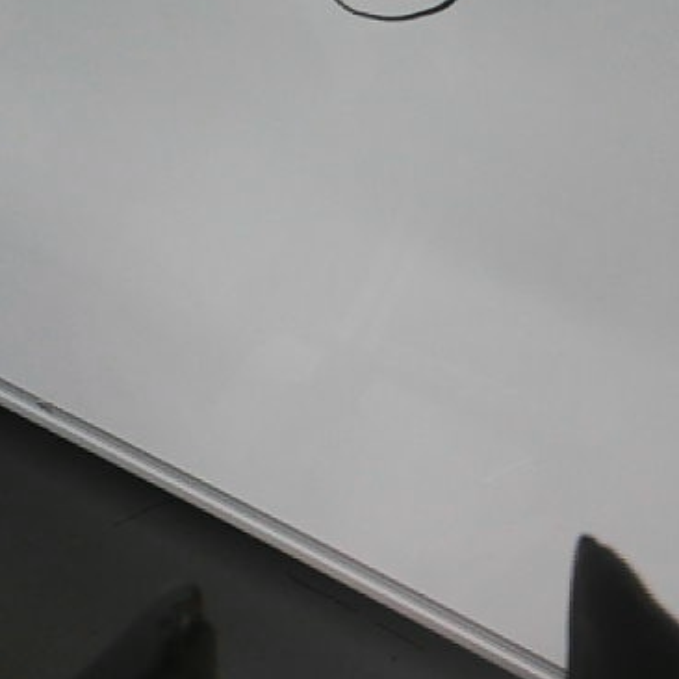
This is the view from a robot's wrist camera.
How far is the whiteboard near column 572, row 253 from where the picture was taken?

Approx. 394 millimeters.

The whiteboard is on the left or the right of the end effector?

Right.

